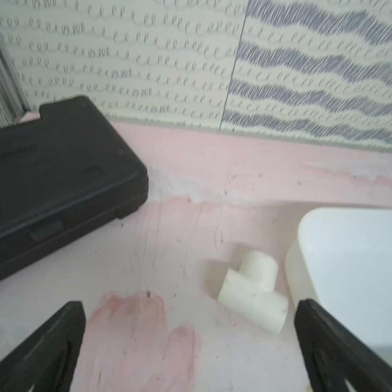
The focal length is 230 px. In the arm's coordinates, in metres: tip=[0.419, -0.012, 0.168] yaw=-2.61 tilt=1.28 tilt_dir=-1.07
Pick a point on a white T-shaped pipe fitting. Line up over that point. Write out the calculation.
White T-shaped pipe fitting: at (252, 292)
Where the gripper would land: (176, 377)
Gap right in the image ≈ 0.069 m
Gap up in the image ≈ 0.057 m
Image right, in the arm's axes = (cos(yaw), sin(yaw)) = (cos(-2.61), sin(-2.61)) = (-0.862, -0.507)
Image up, in the arm's axes = (-sin(yaw), cos(yaw)) = (0.507, -0.862)
Move = gap right × image right + gap up × image up = 0.069 × (-0.862, -0.507) + 0.057 × (0.507, -0.862) = (-0.031, -0.084) m
Target = tip + move = (0.419, -0.012) + (-0.031, -0.084) = (0.388, -0.096) m
Distance to move = √((-0.031)² + (-0.084)²) = 0.090 m
Lined up already (within 0.02 m)? 0.090 ≥ 0.02, so no
